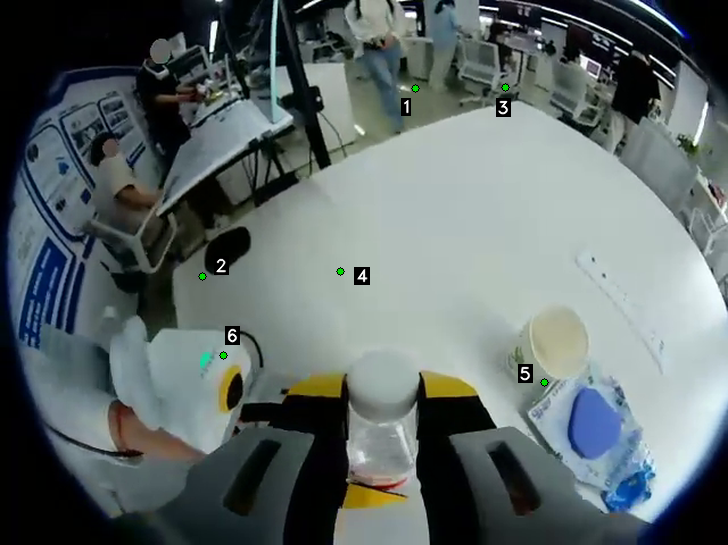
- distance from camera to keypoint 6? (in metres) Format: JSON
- {"value_m": 0.093}
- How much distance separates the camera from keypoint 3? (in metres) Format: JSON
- {"value_m": 1.916}
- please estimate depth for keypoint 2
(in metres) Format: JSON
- {"value_m": 0.345}
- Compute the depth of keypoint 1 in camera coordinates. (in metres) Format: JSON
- {"value_m": 2.781}
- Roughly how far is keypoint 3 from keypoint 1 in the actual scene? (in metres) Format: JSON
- {"value_m": 1.370}
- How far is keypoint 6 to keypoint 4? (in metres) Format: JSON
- {"value_m": 0.228}
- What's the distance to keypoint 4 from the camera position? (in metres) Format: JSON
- {"value_m": 0.317}
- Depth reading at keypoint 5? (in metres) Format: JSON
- {"value_m": 0.201}
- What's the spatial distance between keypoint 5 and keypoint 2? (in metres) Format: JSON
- {"value_m": 0.530}
